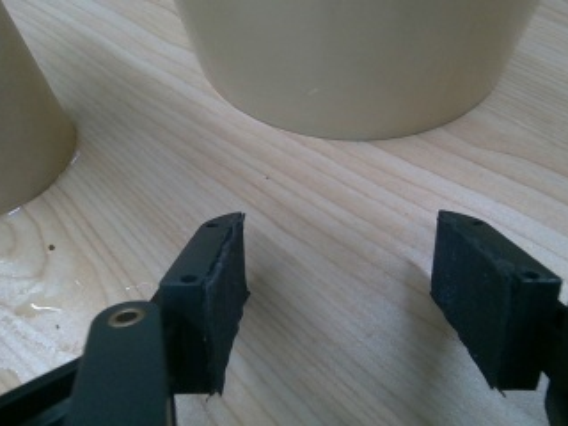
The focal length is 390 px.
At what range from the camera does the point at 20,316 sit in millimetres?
110

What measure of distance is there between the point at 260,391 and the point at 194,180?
70 mm

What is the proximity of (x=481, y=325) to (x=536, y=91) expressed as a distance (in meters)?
0.119

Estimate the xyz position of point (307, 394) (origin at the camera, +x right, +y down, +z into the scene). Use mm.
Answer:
(6, 45, 95)

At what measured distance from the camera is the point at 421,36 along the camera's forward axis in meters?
0.101

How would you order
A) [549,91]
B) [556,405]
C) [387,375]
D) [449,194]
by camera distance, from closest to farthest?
[556,405], [387,375], [449,194], [549,91]

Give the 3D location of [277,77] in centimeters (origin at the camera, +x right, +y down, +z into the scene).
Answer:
(-0.2, -4.3, 12.1)

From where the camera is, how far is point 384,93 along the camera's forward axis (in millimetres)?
118

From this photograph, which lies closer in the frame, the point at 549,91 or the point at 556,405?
the point at 556,405

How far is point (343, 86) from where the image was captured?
11.7cm

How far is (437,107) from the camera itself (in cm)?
12.8

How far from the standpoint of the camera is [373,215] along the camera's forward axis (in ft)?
0.395

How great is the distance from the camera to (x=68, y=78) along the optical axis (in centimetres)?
16.1

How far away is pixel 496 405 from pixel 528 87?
0.121 m

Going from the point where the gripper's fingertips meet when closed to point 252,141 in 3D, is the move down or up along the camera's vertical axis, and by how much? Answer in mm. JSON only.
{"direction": "up", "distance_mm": 32}

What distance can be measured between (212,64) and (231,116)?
19mm

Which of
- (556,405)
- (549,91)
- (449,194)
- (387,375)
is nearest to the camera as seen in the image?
(556,405)

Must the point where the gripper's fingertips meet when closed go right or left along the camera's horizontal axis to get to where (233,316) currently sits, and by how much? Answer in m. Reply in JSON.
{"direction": "left", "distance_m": 0.026}

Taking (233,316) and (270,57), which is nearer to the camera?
(233,316)

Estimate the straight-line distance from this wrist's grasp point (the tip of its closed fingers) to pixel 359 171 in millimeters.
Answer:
29

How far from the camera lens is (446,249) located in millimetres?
85

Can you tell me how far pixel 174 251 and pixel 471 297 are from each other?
0.083 metres

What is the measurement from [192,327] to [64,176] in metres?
0.097

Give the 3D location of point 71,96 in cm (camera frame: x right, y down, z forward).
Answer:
(-8.3, -4.6, 15.6)

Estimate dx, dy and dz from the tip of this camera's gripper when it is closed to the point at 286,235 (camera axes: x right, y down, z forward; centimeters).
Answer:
(-1.4, 0.0, 0.7)

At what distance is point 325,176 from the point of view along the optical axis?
12.9cm

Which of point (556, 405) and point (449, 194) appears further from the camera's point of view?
point (449, 194)
